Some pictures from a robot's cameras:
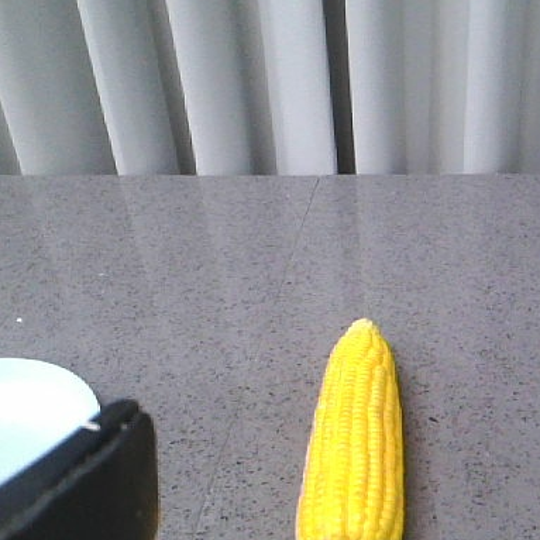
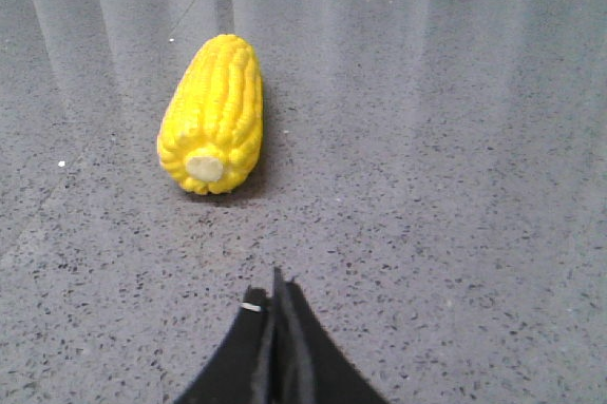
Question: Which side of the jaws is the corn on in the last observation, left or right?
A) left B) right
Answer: A)

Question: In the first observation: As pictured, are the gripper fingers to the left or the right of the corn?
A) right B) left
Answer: A)

